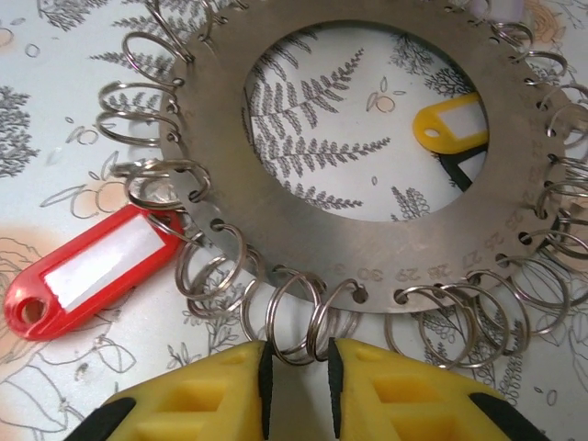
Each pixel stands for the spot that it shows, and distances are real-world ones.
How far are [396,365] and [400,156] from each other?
0.075 metres

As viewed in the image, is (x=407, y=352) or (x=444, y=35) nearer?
(x=407, y=352)

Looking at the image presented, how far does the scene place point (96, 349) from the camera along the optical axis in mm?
94

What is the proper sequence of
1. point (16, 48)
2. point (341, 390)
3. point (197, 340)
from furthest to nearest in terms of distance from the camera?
point (16, 48), point (197, 340), point (341, 390)

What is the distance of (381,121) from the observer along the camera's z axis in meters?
0.130

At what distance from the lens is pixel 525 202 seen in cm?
11.5

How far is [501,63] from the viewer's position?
0.139m

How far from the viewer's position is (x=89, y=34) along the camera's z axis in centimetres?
13.4

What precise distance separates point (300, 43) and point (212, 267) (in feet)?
0.313

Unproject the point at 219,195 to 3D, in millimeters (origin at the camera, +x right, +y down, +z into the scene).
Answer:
(-24, -8, 109)

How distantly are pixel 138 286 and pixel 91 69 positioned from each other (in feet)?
0.274

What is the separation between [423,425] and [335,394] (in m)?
0.029

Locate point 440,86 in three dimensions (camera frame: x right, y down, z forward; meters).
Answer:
(0.056, -0.052, 0.140)

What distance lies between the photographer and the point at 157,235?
10.3 cm

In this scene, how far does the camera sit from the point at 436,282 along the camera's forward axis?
10.3 centimetres

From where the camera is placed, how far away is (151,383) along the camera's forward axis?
68 millimetres

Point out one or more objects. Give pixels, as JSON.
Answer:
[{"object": "split ring", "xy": [312, 322]}]

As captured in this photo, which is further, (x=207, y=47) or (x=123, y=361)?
(x=207, y=47)
